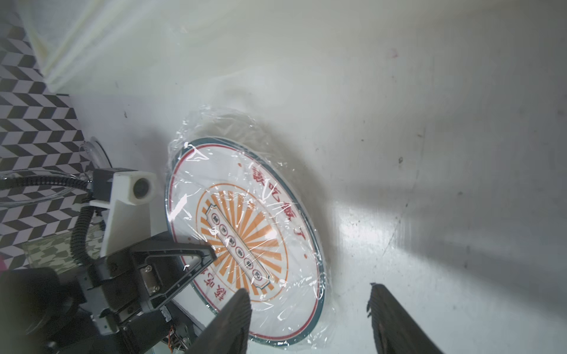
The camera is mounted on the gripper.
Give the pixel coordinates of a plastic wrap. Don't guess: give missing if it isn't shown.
(x=197, y=123)

